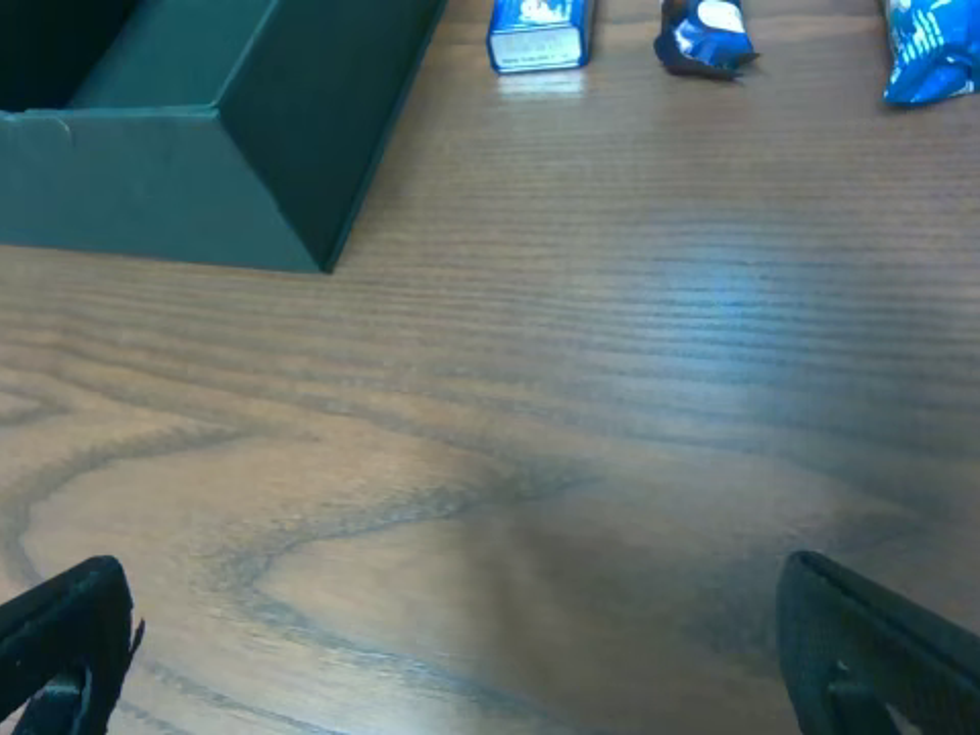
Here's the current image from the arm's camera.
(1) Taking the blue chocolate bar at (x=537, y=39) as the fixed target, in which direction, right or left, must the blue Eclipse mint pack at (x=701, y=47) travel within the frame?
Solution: Left
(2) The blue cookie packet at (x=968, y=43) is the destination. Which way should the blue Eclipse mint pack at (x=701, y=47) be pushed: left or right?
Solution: Right
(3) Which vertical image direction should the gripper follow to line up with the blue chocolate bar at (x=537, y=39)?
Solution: Up
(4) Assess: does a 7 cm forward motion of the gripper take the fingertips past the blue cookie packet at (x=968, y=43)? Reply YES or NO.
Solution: NO
